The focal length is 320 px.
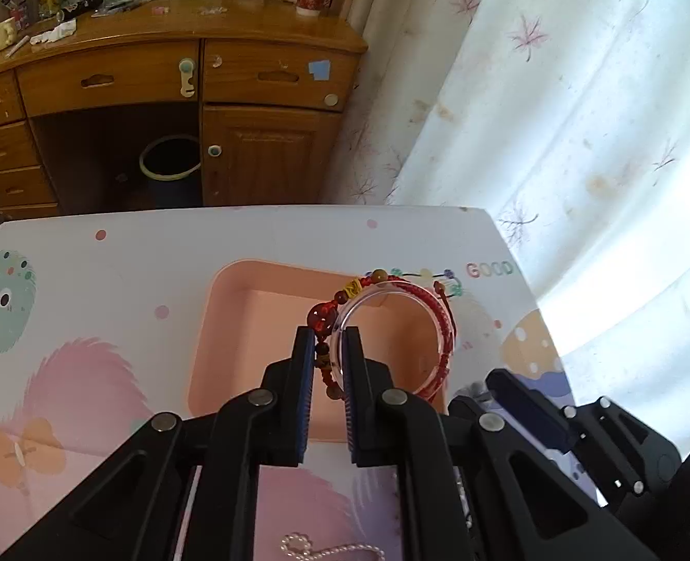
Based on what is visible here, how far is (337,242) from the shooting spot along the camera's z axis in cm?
32.8

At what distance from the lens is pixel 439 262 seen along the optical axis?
0.354m

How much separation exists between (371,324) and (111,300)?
238 mm

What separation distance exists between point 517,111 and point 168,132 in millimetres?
1094

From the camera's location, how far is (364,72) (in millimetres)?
607

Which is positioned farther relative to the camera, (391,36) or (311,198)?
(311,198)

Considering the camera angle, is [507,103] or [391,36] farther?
[391,36]

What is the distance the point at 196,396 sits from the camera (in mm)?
184

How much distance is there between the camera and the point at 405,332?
285mm

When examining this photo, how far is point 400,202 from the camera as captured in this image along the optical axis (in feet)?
1.676

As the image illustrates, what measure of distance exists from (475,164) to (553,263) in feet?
0.617

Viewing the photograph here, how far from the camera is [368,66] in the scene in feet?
1.915

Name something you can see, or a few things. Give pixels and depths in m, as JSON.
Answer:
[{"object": "pink tray", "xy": [235, 338], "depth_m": 0.243}, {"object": "cartoon-print table", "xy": [80, 390], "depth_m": 0.181}]

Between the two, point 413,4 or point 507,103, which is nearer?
point 507,103

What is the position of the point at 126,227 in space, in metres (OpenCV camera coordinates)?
(-0.222, -0.048, 0.265)

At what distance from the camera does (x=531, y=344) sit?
1.083ft

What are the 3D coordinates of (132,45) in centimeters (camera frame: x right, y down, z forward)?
(-42.8, -46.2, 39.9)

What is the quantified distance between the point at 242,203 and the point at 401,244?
651 millimetres
